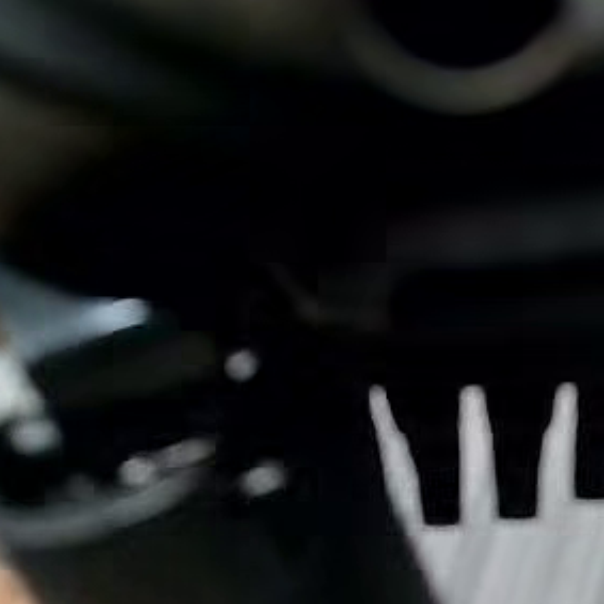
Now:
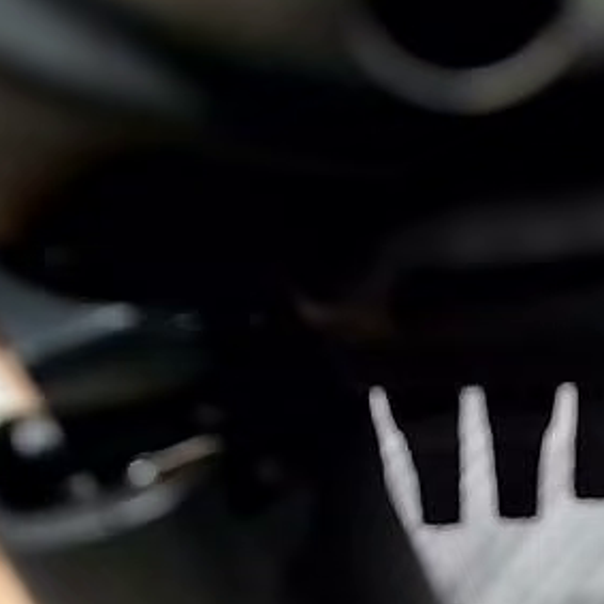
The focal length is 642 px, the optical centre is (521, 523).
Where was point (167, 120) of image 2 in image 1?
on the gripper
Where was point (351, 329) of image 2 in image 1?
on the gripper
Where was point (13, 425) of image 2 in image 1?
on the gripper
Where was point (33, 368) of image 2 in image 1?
on the gripper
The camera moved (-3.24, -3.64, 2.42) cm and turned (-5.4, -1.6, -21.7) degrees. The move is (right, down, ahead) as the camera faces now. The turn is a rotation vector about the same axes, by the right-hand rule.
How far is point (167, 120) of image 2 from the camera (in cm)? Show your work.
Match in image 1: it moves with the camera, so can't triangulate
Estimated depth ≈ 3.9 cm
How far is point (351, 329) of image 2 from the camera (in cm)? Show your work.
Match in image 1: it moves with the camera, so can't triangulate
Estimated depth ≈ 5.3 cm
